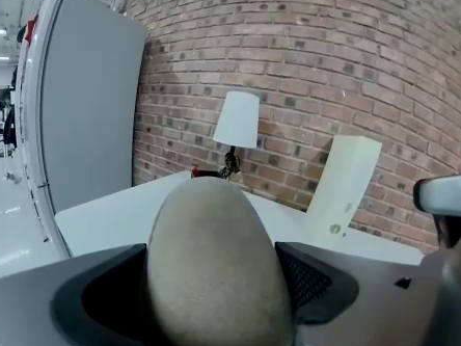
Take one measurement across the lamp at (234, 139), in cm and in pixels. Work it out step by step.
Real size: about 30.2 cm
Edges: (233, 173), (237, 92)
Size in pixels = sqrt((237 - 233)^2 + (173 - 92)^2) = 81 px
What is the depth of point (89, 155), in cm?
65.7
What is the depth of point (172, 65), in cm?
74.7
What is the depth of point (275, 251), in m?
0.086
